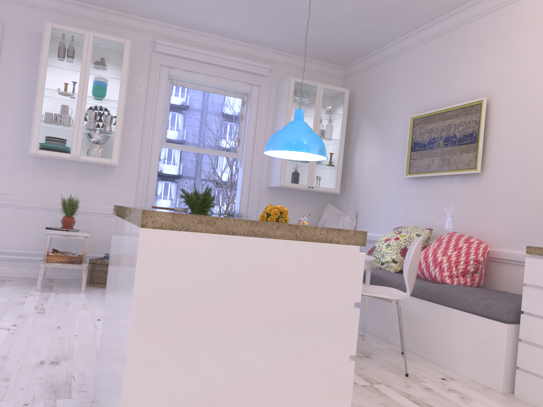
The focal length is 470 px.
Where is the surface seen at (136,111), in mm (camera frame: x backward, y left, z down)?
(-5268, 1512, -1037)

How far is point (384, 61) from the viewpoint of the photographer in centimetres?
541

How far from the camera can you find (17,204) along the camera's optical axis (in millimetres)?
4817

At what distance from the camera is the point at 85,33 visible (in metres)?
4.70

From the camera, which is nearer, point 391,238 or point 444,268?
point 444,268

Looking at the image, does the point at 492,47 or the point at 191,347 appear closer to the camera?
the point at 191,347

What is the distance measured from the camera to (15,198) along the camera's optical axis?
190 inches

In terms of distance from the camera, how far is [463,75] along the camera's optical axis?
4.23 m

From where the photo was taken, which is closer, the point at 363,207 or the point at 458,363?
the point at 458,363

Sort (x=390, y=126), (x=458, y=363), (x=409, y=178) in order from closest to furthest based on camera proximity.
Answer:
(x=458, y=363)
(x=409, y=178)
(x=390, y=126)

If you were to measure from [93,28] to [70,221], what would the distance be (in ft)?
7.03

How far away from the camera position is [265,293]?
4.20 feet

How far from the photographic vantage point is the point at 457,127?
13.6 feet

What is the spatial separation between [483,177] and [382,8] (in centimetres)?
186

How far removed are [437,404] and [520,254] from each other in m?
1.61

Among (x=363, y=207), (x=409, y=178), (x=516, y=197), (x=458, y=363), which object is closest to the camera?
(x=458, y=363)

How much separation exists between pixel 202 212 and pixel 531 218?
305 centimetres

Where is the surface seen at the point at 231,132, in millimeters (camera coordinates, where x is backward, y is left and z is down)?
(-5834, 497, -885)

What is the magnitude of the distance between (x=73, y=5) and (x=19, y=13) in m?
0.54

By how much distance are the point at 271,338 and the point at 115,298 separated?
2.05ft

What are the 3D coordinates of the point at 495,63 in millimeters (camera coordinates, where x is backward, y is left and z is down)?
(-3907, -1857, -1165)

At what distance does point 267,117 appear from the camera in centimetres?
585

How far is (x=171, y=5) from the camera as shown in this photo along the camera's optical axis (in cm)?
483
